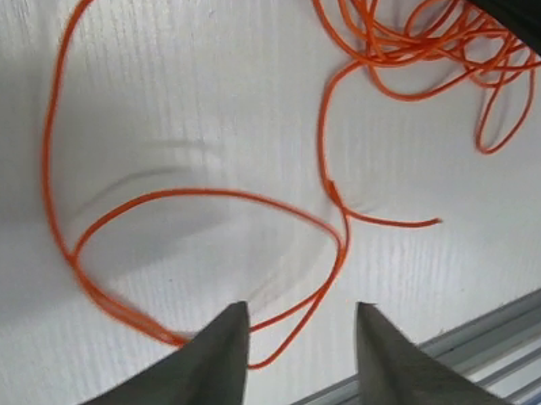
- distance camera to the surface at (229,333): 0.114 m
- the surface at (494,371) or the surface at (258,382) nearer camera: The surface at (258,382)
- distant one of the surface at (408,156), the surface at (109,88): The surface at (408,156)
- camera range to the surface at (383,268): 0.222 m
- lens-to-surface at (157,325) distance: 0.180 m
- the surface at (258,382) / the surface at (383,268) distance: 0.071 m
